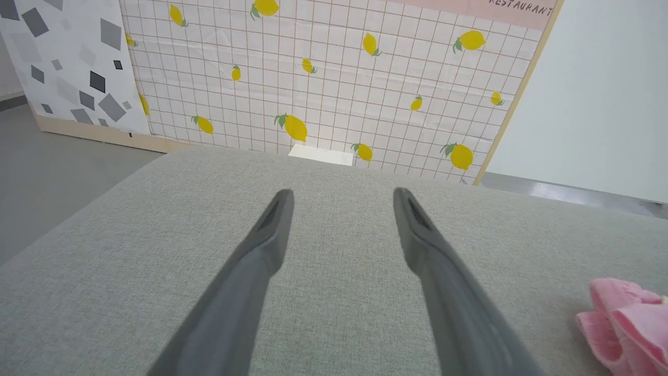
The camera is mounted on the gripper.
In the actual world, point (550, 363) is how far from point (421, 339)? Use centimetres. 9.6
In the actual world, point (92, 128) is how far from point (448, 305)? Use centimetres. 137.1
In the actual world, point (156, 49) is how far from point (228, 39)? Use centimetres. 24.8
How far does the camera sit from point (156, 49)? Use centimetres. 79.8
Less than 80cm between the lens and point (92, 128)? No
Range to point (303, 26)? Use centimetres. 72.6
